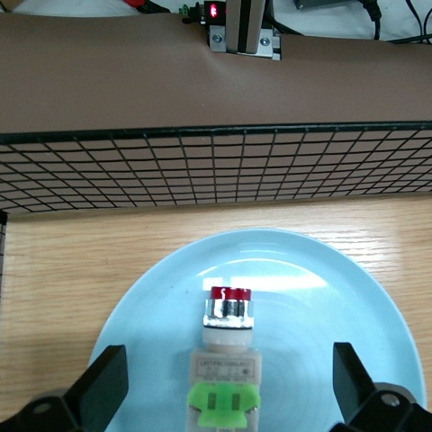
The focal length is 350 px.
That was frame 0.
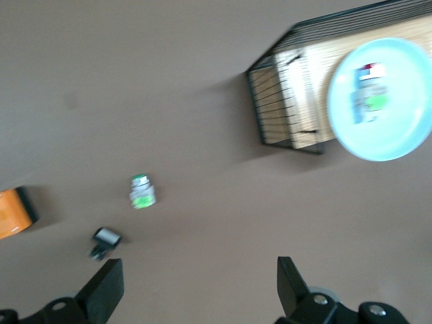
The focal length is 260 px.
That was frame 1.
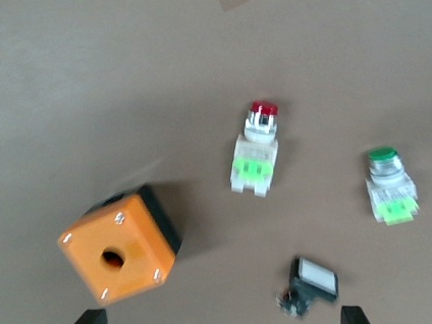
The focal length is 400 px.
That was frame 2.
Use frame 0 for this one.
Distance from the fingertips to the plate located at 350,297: 90 millimetres.
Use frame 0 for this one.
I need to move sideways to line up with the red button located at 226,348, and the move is 5 millimetres to the left.
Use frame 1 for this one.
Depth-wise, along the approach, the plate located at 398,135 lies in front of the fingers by 270 millimetres.
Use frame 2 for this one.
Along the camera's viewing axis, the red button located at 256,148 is 346 millimetres out.
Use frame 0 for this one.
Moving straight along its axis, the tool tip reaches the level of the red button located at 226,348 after 22 millimetres.
